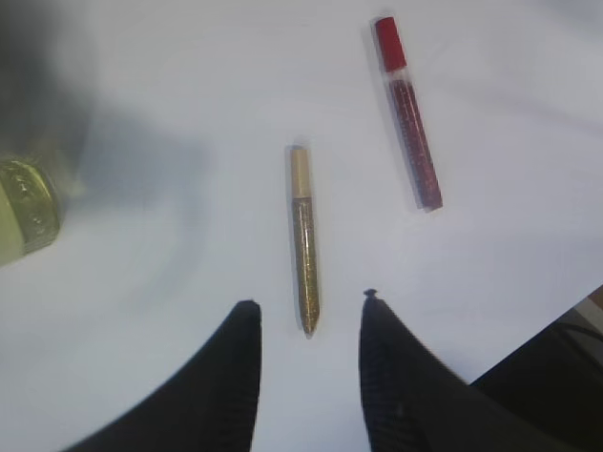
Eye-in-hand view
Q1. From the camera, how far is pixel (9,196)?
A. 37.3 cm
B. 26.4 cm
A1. B

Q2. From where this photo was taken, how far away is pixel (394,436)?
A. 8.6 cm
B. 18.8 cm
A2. A

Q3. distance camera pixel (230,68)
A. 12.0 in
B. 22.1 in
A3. A

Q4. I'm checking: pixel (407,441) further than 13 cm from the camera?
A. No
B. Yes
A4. A

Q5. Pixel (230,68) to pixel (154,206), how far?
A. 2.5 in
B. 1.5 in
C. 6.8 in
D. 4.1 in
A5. D

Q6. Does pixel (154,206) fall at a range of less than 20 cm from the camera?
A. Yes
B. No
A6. B

